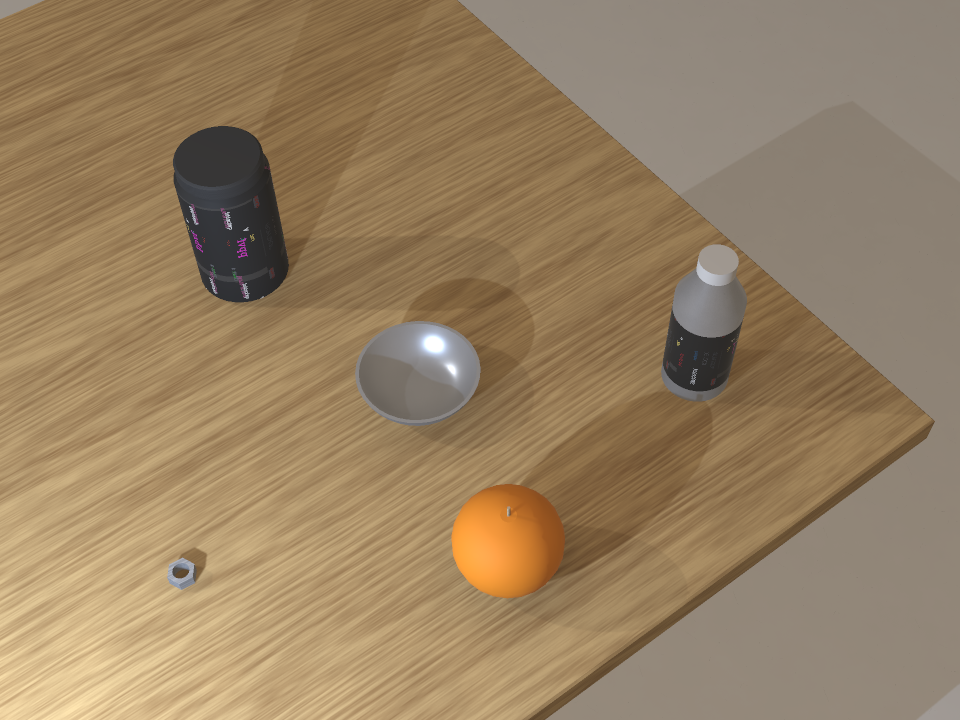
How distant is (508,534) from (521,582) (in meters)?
0.037

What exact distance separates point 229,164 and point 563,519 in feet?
1.273

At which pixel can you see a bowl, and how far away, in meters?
(417, 373), 1.105 meters

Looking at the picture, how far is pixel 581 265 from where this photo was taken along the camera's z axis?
3.865 ft

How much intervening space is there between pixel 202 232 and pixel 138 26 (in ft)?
1.323

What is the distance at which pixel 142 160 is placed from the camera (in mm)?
1261

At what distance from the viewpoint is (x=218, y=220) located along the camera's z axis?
106.3 centimetres

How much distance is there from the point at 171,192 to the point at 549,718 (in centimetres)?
78.6

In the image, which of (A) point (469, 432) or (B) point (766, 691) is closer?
(A) point (469, 432)

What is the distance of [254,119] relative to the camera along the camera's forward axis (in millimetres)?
1292

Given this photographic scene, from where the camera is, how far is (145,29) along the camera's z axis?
1.372 m

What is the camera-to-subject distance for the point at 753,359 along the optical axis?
1.115 m

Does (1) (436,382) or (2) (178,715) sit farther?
(1) (436,382)

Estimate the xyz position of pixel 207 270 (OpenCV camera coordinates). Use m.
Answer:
(-0.233, -0.077, 1.126)

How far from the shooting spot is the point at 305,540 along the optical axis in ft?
3.342

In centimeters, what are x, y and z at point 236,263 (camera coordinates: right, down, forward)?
(-20.5, -8.1, 110.8)

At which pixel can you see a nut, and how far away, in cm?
(178, 567), 100.1 cm

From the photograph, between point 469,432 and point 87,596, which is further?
point 469,432

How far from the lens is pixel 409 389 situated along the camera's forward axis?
109.6 centimetres
